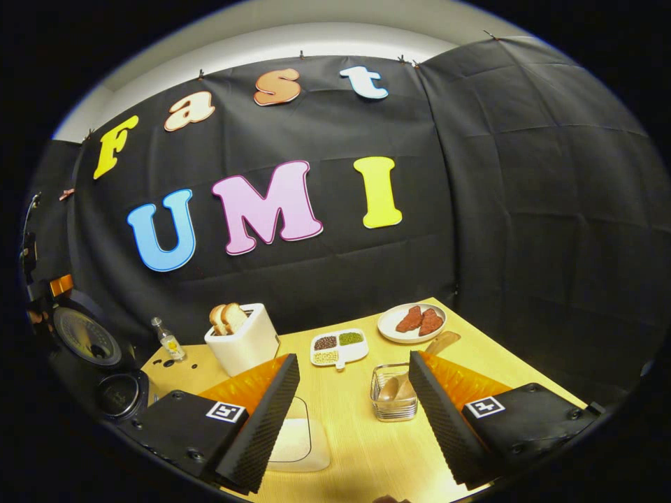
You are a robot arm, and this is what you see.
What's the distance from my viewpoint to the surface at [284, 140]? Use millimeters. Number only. 720
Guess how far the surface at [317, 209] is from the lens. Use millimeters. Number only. 787
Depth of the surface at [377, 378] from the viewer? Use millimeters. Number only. 331
